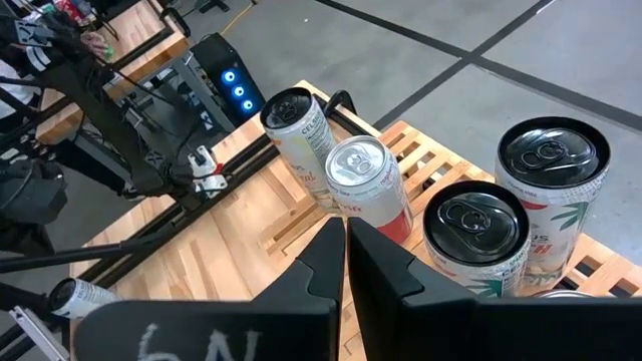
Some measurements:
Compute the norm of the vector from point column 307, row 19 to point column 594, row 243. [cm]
306.9 cm
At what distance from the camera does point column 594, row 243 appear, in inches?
11.3 in
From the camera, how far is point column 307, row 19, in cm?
294.5 cm
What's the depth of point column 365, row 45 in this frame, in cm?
238.0 cm
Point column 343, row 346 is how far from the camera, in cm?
31.3 cm
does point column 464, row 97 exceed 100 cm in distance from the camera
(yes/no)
Yes
